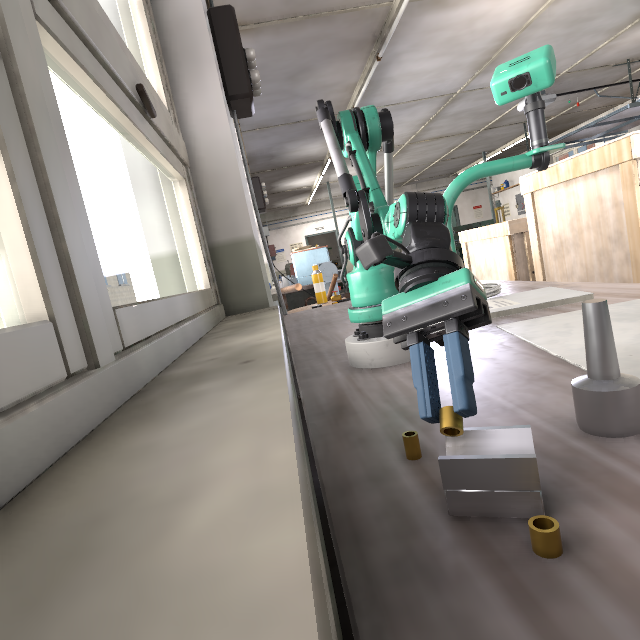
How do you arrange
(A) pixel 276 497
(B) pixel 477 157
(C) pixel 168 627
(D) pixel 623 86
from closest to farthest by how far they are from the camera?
(C) pixel 168 627, (A) pixel 276 497, (D) pixel 623 86, (B) pixel 477 157

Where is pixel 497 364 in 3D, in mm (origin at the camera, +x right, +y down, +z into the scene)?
(248, 62, 614)

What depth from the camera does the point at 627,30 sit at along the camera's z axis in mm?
5191

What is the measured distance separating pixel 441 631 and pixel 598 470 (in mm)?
181

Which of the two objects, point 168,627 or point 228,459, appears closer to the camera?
point 168,627

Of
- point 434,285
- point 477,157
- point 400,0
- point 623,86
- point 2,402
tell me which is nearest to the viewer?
point 2,402

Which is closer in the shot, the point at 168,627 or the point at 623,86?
the point at 168,627

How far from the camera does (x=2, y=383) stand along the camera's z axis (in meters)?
0.244

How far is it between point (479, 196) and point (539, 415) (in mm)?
15529

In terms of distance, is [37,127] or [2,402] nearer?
[2,402]

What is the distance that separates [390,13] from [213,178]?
3.452 meters

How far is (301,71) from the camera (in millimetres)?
4476

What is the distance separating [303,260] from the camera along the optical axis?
507.8cm

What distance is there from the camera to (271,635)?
0.104m

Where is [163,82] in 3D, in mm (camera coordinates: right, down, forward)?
(-378, -573, 1059)

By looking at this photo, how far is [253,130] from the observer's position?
19.377 feet

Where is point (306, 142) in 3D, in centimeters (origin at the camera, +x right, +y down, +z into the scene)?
(-21.6, -284.3, 703.0)

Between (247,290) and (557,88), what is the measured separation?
25.766 ft

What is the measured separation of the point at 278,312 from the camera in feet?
3.231

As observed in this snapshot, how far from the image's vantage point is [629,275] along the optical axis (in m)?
1.877

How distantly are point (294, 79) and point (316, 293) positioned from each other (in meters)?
2.944

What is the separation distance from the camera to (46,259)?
12.67 inches

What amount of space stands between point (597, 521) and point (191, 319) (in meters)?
0.639
